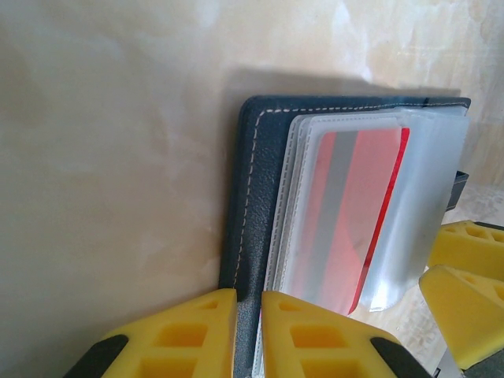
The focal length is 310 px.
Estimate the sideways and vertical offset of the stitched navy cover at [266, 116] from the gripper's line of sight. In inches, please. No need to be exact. Adjust 0 inches to the right and 2 inches up.
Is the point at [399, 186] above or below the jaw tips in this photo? The point at [399, 186] appears above the jaw tips in the photo.
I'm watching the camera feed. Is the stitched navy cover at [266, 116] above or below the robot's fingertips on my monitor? The stitched navy cover at [266, 116] appears above the robot's fingertips in the image.
